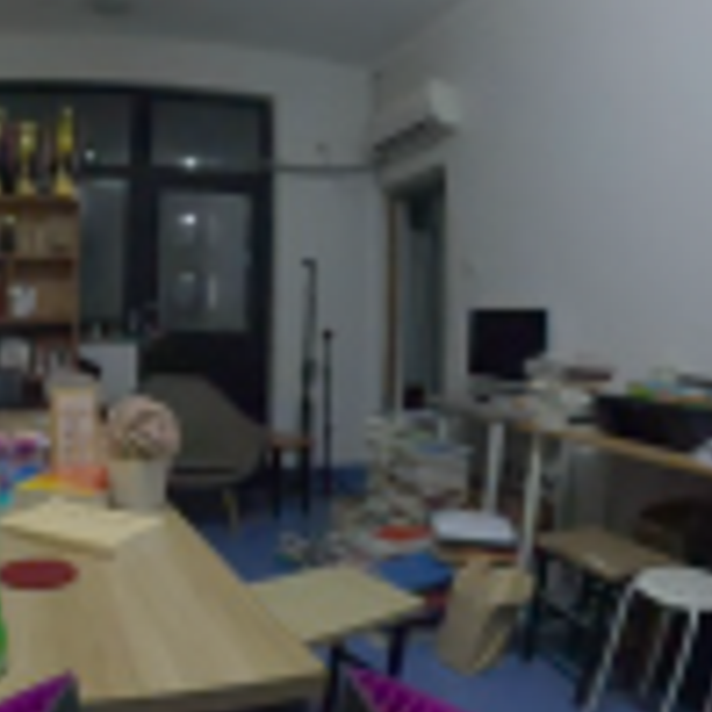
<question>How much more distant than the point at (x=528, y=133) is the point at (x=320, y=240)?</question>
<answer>1.46 m</answer>
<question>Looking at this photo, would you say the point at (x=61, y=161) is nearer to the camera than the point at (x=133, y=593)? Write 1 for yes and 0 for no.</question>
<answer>0</answer>
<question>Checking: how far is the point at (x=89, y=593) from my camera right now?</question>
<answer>0.54 m</answer>
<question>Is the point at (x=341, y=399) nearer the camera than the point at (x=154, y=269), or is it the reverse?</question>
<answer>the point at (x=154, y=269)</answer>
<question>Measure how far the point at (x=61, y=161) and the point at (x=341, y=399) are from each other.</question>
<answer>2.46 m</answer>
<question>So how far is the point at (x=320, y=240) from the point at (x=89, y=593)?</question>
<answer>3.94 m</answer>
